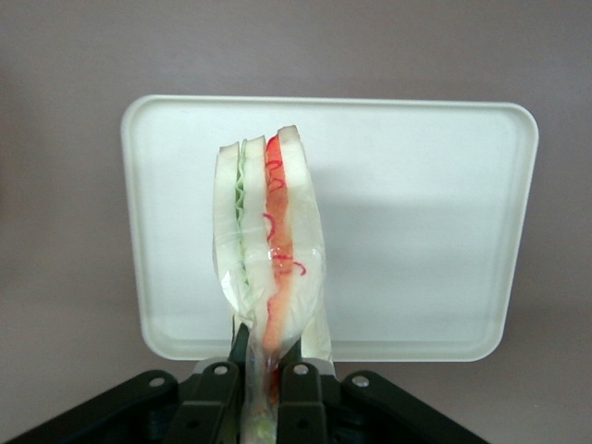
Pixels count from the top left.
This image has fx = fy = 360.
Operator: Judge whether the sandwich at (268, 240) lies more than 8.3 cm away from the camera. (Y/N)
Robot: Y
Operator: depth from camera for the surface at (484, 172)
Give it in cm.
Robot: 34.4 cm
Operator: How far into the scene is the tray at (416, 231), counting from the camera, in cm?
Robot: 35.8 cm
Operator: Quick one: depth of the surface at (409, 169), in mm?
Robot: 343 mm
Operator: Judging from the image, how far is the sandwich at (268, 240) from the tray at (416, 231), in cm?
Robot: 24.6 cm
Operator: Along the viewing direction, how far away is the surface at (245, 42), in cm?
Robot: 31.5 cm
